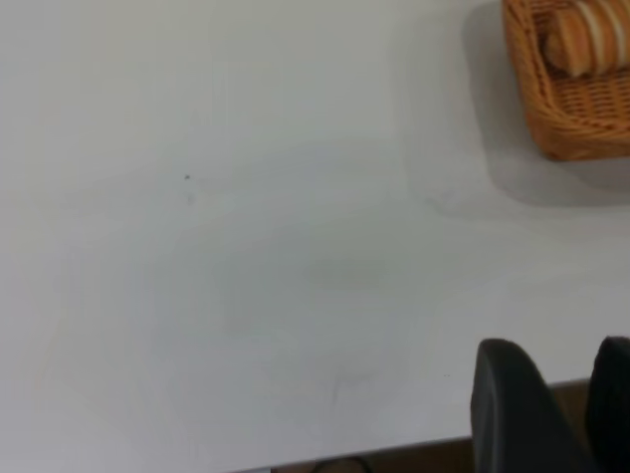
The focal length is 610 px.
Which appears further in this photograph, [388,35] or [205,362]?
[388,35]

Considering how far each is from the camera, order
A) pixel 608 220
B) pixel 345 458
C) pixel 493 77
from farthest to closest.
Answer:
pixel 493 77
pixel 608 220
pixel 345 458

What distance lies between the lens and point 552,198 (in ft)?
1.51

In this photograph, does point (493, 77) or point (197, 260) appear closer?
point (197, 260)

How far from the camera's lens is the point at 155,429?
0.41m

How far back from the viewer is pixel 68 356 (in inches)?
17.15

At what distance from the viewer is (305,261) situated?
45.2 centimetres

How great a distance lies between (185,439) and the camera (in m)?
0.41

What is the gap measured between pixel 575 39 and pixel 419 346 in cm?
25.7

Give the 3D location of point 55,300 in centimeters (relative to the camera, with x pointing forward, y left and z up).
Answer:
(45.4, 19.1, -4.7)

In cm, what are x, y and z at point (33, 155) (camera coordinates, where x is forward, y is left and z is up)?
(50.6, 23.0, 6.6)

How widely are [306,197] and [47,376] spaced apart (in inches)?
8.87

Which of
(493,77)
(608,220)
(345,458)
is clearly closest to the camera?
(345,458)

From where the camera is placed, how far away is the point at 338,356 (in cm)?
42.1

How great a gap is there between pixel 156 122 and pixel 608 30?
356 millimetres

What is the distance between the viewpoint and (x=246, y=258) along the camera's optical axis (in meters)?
0.46

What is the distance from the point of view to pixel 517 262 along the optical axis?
1.445ft

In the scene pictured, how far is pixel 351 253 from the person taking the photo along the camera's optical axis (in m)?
0.45

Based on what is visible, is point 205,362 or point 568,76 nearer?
point 205,362

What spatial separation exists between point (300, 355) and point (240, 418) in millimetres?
57

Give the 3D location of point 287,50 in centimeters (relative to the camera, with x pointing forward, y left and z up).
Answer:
(53.5, 2.4, 16.2)

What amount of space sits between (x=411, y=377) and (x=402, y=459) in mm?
52

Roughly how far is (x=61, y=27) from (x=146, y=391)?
1.135 feet
